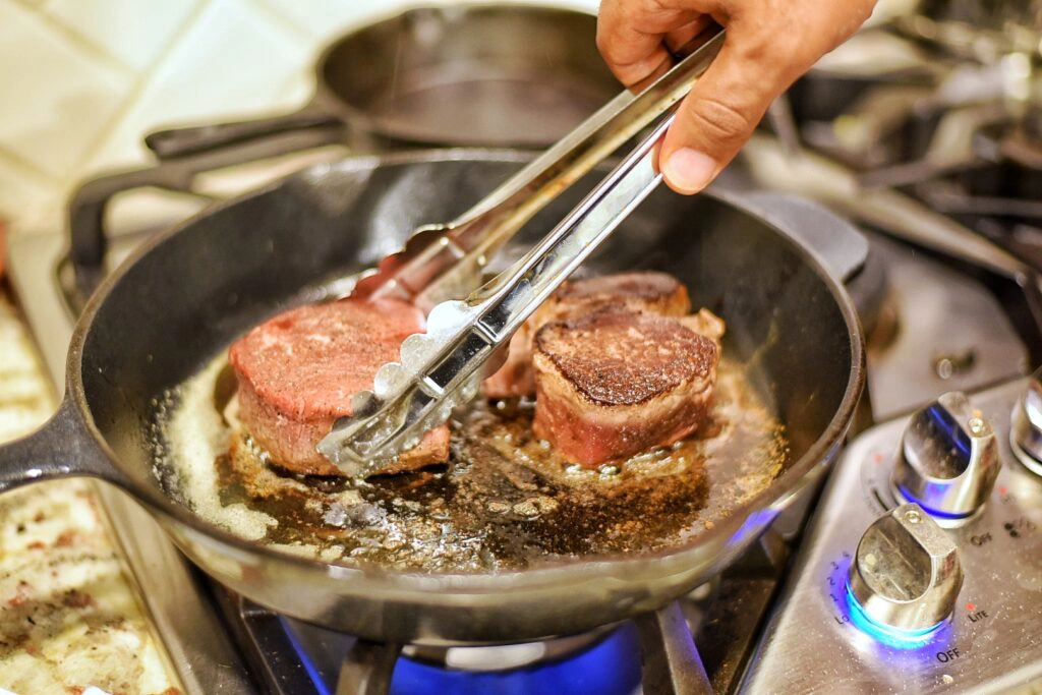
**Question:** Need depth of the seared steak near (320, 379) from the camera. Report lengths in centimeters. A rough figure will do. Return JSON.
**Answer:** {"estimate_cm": 53}

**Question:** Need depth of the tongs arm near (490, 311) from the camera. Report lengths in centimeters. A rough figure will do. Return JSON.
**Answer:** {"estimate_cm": 49}

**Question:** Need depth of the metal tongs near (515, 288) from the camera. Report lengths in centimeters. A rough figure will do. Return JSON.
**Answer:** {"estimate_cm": 49}

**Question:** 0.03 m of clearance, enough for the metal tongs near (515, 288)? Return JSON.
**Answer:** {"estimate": false}

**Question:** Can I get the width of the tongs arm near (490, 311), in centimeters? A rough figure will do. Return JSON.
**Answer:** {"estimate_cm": 2}

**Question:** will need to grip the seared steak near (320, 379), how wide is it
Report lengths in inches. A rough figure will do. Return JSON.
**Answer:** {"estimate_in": 3}

